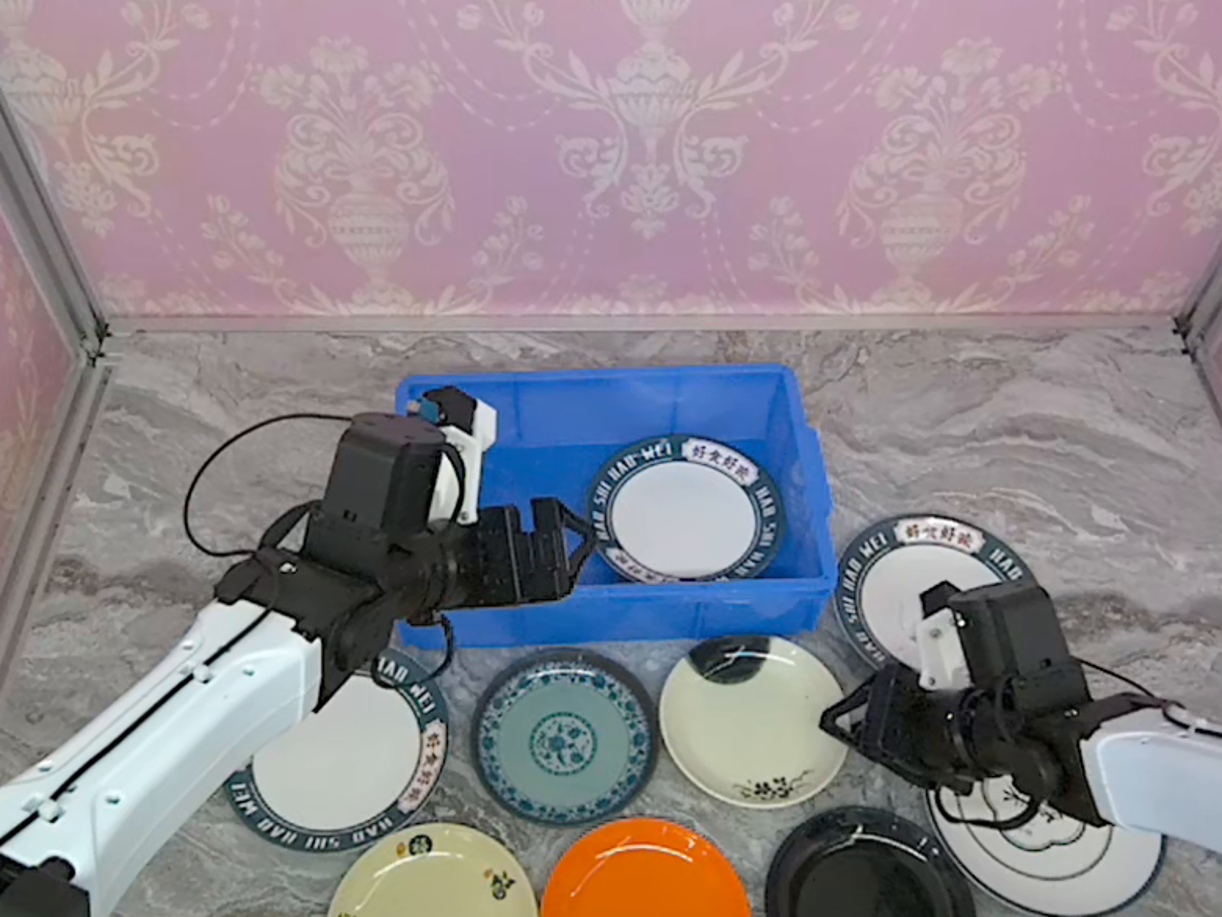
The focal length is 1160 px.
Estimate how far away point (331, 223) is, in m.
1.177
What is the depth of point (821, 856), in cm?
85.4
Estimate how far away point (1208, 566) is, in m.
1.047
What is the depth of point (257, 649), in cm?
57.7
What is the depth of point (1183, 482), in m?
1.112
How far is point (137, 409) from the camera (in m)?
1.173
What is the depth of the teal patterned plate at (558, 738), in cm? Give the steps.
Edges: (477, 697), (639, 778)
Real span ≈ 14.6 cm
Span in the image = √((639 − 477)² + (778 − 697)²) = 181 px
Depth = focal length × real span ÷ span in the image = 1160 × 14.6 ÷ 181 = 93.6 cm
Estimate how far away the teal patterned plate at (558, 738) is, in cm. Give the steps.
Edges: (519, 817), (598, 658)
Real span ≈ 14.3 cm
Span in the image = √((598 − 519)² + (817 − 658)²) = 178 px
Depth = focal length × real span ÷ span in the image = 1160 × 14.3 ÷ 178 = 93.2 cm
